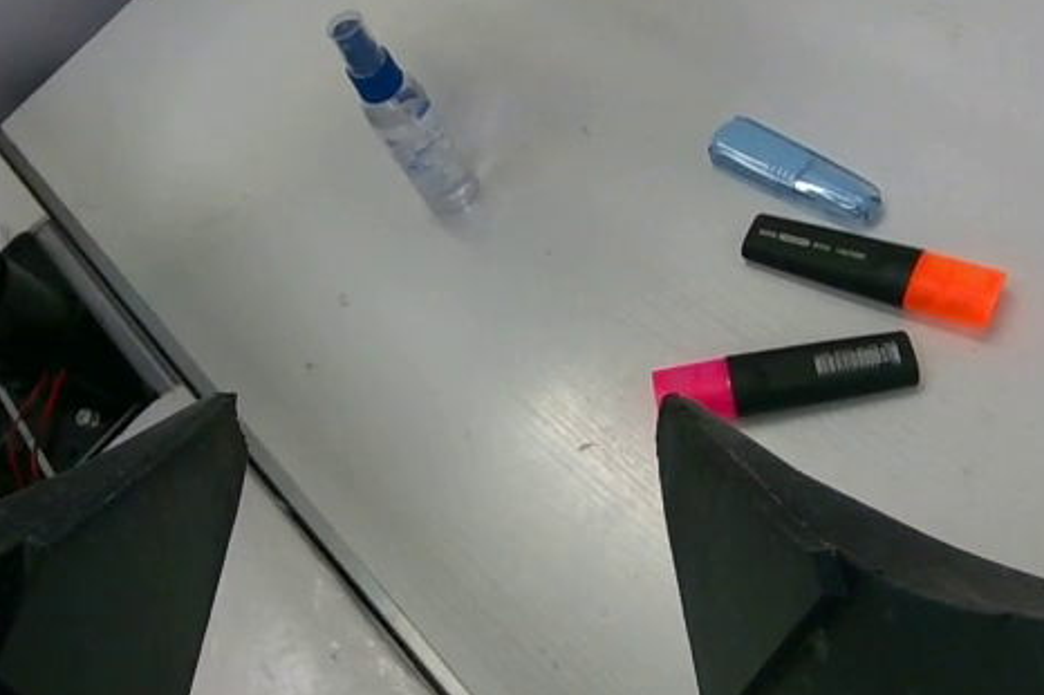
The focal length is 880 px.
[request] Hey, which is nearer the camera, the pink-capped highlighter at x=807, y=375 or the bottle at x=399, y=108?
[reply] pink-capped highlighter
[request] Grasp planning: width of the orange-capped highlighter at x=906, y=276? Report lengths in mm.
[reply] 25
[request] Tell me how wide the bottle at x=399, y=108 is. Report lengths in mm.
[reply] 29
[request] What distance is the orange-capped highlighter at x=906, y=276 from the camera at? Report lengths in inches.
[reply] 14.1
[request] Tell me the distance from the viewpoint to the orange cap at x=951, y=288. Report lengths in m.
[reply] 0.350
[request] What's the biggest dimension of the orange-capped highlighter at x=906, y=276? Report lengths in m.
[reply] 0.103
